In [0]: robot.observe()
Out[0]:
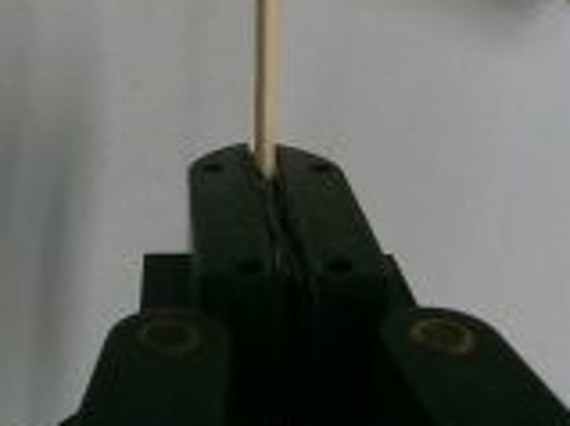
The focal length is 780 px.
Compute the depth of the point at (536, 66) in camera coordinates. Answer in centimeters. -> 23.1 cm.
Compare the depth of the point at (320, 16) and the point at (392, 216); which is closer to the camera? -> The point at (320, 16).
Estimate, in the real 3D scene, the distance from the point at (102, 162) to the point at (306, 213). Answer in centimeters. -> 5.3 cm.
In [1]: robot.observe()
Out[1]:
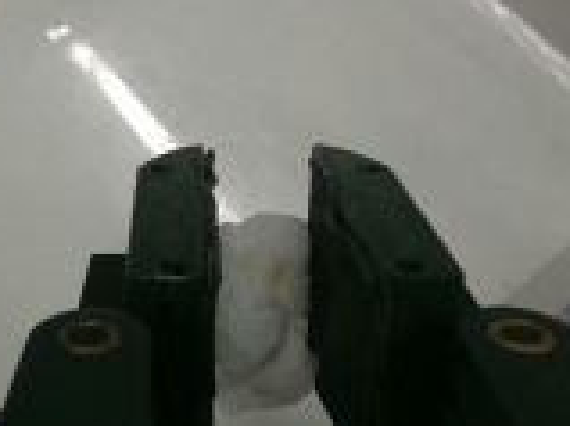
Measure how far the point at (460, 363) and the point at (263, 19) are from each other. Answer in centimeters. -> 10.8 cm.
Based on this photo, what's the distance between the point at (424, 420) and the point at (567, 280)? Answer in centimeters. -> 6.2 cm.
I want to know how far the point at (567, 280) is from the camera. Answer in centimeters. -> 13.2 cm.
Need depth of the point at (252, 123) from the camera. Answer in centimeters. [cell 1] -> 15.4 cm.
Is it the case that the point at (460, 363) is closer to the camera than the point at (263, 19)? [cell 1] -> Yes.
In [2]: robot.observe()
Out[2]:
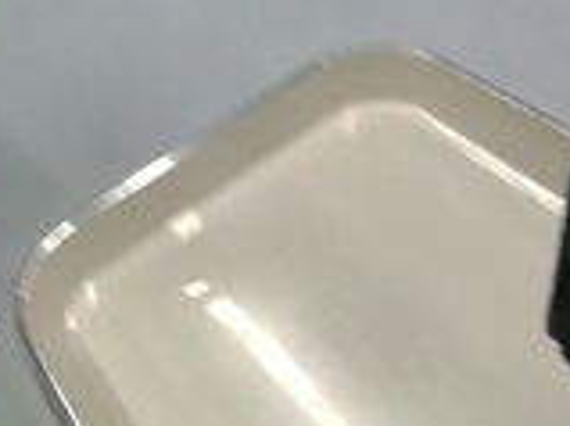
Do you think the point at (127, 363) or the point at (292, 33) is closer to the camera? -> The point at (127, 363).
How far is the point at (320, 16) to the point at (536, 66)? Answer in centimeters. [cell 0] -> 9.3 cm.
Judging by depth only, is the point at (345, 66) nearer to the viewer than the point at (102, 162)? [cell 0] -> No.
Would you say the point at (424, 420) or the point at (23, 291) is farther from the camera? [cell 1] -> The point at (23, 291).
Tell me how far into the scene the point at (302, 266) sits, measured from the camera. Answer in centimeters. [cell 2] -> 22.5 cm.
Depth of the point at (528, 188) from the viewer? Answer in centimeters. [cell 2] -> 23.0 cm.
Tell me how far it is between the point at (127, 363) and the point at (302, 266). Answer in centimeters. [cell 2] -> 5.6 cm.
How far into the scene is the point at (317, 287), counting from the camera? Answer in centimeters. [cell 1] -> 9.7 cm.
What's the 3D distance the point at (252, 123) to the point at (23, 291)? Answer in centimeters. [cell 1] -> 5.4 cm.
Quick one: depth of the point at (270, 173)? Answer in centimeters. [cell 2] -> 25.1 cm.
